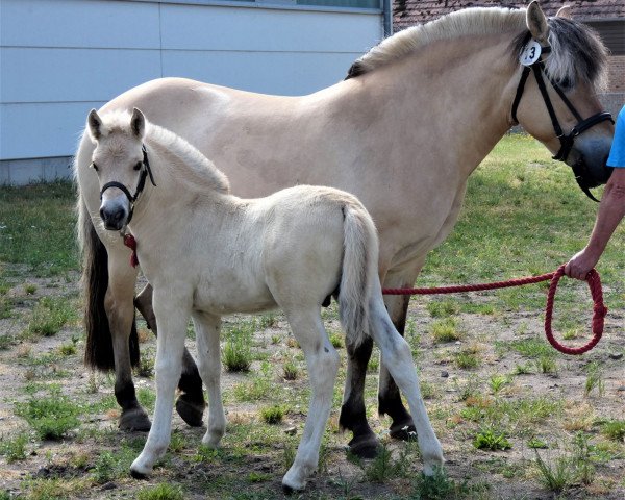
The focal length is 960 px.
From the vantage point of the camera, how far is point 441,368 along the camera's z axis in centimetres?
622

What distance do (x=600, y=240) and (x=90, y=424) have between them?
9.38 ft

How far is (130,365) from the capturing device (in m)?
5.56

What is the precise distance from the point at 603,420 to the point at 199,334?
2.17 meters

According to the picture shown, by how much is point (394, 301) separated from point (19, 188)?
1015cm

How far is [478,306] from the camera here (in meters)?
7.84

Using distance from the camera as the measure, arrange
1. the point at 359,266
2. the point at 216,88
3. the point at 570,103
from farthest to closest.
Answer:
1. the point at 216,88
2. the point at 570,103
3. the point at 359,266

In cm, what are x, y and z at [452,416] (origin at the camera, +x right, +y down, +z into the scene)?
(76, 90, 518)

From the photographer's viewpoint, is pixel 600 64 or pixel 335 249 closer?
pixel 335 249

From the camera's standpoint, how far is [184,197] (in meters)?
4.47

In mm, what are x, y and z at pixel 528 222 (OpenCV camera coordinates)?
(2716, -347, 12023)

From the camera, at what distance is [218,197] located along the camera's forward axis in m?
4.48

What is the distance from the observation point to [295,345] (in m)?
6.75

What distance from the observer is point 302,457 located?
4.04 metres

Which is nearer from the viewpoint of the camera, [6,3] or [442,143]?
[442,143]

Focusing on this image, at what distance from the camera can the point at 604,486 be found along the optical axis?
4.11 meters

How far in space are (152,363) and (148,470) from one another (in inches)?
82.0

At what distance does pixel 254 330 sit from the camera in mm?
7172

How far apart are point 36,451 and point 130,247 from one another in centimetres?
114

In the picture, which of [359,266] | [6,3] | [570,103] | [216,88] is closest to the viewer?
[359,266]

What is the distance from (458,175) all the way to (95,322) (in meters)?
2.28

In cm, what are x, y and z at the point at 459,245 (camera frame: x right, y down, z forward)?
(162, -5, 1048)
